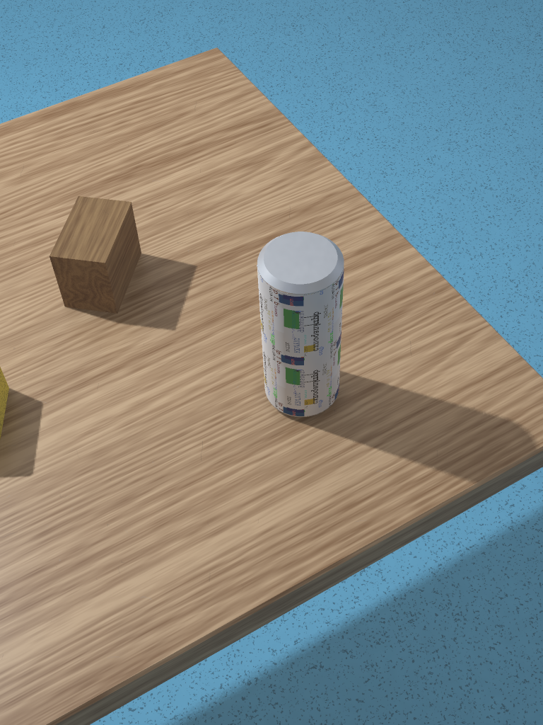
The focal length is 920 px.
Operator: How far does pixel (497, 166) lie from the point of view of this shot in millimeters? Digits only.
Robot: 1951
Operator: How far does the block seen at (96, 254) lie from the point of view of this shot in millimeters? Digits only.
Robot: 681
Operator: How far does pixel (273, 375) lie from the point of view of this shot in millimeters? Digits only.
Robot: 623
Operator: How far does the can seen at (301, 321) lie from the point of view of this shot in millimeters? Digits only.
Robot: 567
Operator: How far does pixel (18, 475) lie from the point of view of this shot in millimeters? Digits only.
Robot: 629
